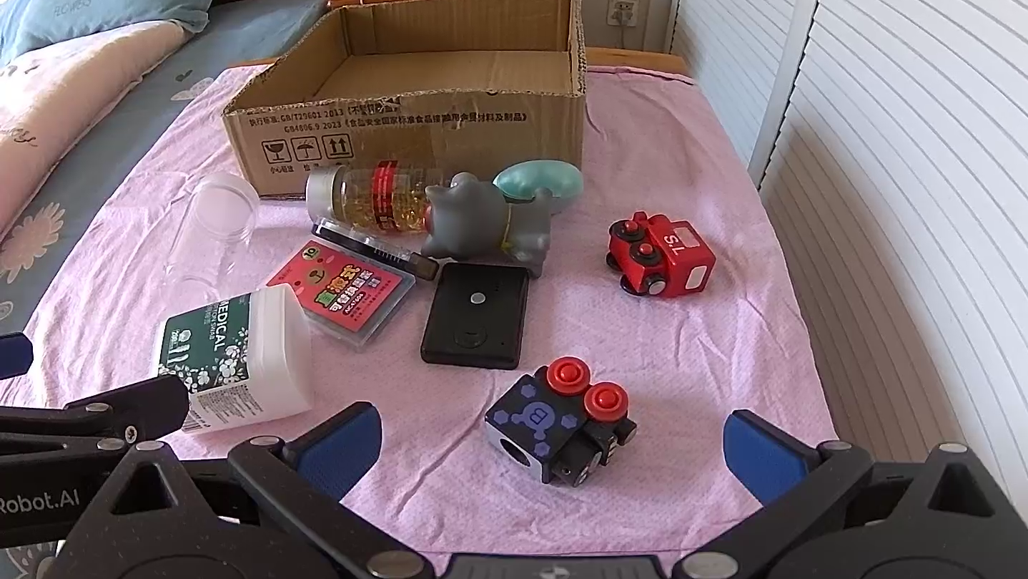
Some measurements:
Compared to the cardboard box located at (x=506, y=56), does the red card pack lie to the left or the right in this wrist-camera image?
left
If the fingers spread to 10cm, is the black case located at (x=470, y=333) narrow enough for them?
yes
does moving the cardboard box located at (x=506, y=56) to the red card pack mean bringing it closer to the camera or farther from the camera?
closer
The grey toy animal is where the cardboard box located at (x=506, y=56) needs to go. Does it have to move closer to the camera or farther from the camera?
closer
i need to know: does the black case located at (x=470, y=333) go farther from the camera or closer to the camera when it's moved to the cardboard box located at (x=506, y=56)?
farther
